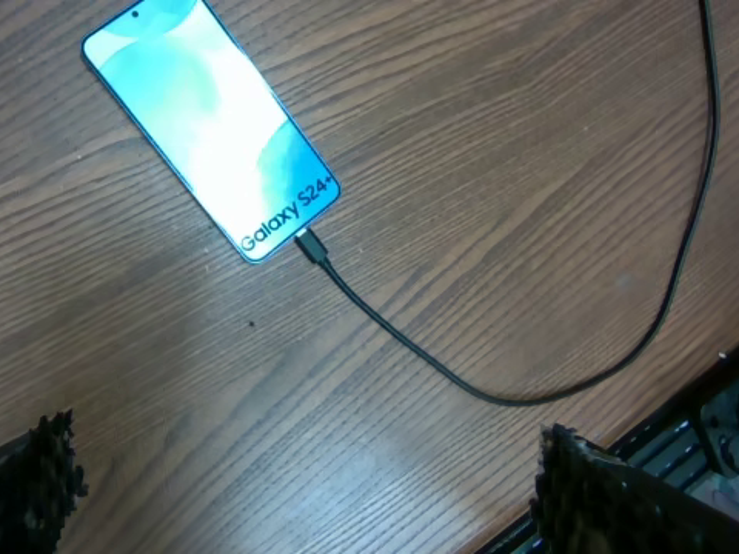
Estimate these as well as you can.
The displacement from the fingertips to the phone @ 173,66 in the end-effector frame is 7.9 cm to the left, 5.5 cm up and 23.8 cm forward.
